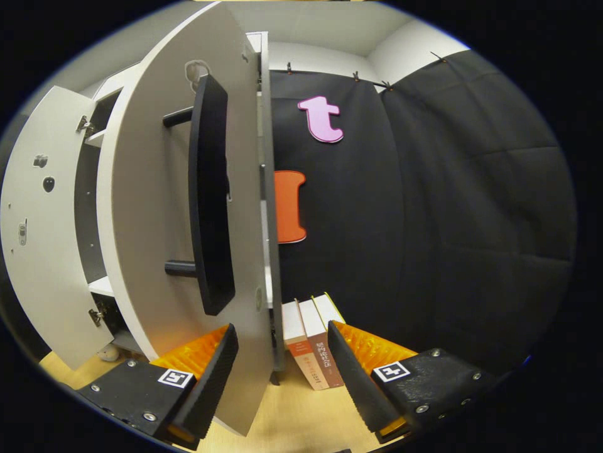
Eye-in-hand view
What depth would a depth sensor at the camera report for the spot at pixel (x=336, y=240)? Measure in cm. 79.6
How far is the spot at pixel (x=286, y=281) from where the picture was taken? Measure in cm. 77.8
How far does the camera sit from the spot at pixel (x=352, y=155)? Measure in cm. 80.1
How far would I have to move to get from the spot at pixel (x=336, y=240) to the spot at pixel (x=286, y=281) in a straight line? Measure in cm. 27.8
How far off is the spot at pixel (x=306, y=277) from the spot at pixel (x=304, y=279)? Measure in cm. 1.3
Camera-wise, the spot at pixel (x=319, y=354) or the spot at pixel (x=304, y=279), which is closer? spot at pixel (x=319, y=354)
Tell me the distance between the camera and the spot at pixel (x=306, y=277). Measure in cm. 78.6
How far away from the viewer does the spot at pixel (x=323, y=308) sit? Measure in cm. 40.5
